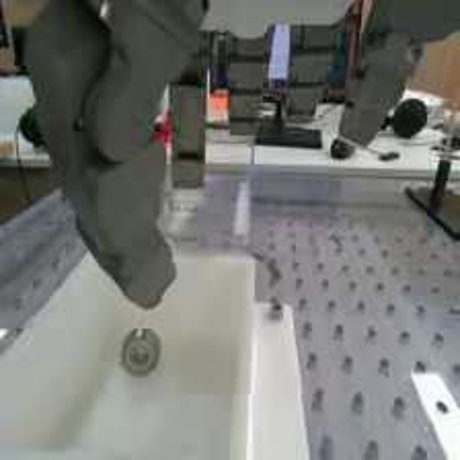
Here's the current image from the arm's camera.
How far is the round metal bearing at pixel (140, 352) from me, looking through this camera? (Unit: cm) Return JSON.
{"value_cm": 18.5}

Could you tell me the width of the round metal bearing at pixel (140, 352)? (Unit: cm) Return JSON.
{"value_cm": 2.4}

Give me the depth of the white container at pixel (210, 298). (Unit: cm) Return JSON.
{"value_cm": 17.6}

